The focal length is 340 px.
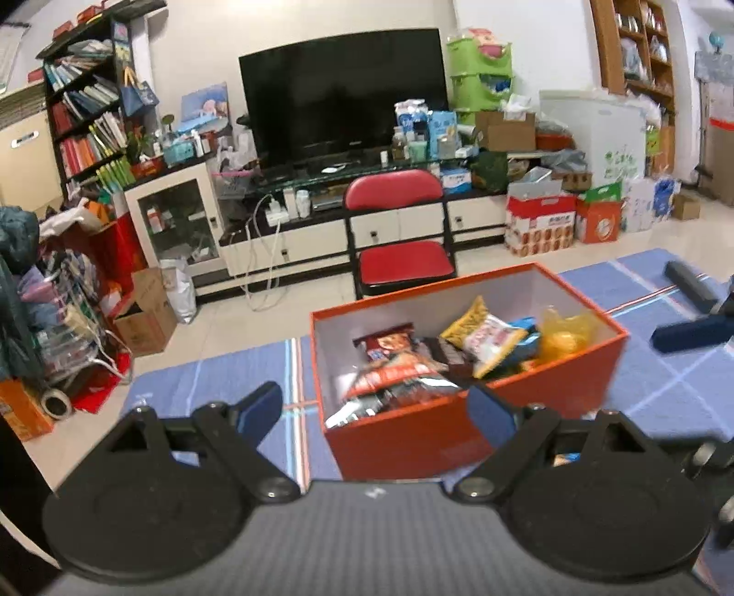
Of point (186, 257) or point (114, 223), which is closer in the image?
point (114, 223)

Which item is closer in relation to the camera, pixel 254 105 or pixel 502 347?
pixel 502 347

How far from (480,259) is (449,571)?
5.249 feet

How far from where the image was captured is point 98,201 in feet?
3.905

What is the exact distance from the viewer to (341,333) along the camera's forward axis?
1.271 feet

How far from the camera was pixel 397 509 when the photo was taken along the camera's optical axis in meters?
0.054

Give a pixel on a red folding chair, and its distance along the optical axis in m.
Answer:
(404, 262), 1.017 m

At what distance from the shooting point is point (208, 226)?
1.499m

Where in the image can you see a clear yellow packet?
(564,339)

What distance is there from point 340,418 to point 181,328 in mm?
1439

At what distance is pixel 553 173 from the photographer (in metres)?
1.499

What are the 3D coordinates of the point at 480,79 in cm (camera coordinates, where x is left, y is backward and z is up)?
(-55.4, -152.6, 123.7)

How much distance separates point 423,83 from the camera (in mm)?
1462

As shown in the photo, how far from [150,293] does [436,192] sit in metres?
1.201

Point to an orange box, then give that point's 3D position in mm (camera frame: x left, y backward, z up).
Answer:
[459,431], at (-65, -258, -102)

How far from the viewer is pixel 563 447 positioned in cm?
7.9

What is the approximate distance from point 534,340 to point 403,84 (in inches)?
63.09

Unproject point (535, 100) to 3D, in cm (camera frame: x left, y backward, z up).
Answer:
(-101.1, -175.6, 132.3)

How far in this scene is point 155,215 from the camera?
1.406m

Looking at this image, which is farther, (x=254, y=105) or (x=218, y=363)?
(x=254, y=105)
